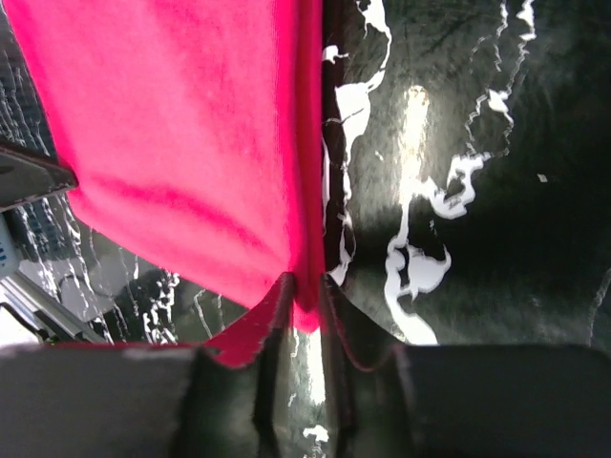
How far does the camera sit from the surface at 117,167?
(a) 40.9 cm
(b) 21.9 cm
(b)
Camera distance of the surface at 118,263?
(a) 60.8 cm
(b) 30.3 cm
(b)
Could you check if the surface at 84,272 is closer to the camera than 80 cm?
(a) No
(b) Yes
(b)
